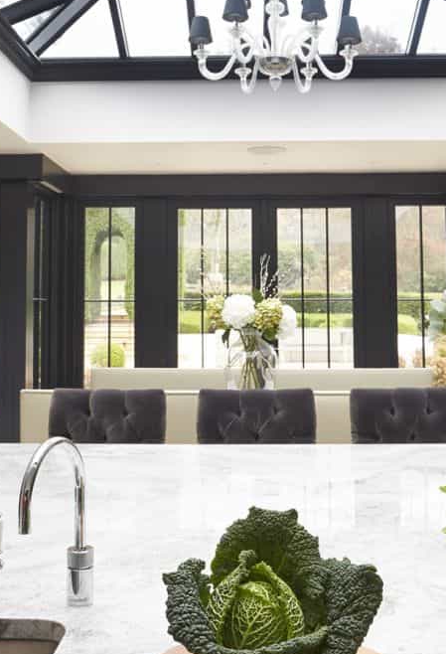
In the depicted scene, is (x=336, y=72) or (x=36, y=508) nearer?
(x=36, y=508)

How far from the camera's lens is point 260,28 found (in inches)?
207

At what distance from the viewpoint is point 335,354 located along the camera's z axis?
7126 millimetres

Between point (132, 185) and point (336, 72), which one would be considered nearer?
point (336, 72)

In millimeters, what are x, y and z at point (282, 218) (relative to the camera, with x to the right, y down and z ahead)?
(518, -946, 7123)

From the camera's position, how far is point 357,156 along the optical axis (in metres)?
6.14

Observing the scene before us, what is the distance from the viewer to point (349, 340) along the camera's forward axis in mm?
7119

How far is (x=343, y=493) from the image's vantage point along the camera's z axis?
210 cm

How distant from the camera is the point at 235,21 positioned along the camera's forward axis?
3.22 m

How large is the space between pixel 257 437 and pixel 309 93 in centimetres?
313

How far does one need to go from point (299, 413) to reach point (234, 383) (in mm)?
934

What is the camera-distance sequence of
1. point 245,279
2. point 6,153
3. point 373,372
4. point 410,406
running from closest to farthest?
point 410,406
point 373,372
point 6,153
point 245,279

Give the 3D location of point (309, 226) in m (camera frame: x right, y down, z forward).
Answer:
(0.75, -0.88, 7.13)

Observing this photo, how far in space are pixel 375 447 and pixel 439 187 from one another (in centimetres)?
467

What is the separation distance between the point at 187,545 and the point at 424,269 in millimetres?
5759

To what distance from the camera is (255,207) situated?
23.4 feet

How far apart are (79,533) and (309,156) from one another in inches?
202

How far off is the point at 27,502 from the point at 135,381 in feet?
12.1

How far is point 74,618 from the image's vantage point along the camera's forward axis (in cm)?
131

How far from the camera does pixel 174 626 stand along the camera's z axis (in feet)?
3.13

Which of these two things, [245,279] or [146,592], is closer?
[146,592]

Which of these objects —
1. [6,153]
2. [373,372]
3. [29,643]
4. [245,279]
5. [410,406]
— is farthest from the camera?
[245,279]

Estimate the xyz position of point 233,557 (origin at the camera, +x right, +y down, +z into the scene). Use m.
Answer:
(0.02, 0.28, 1.05)
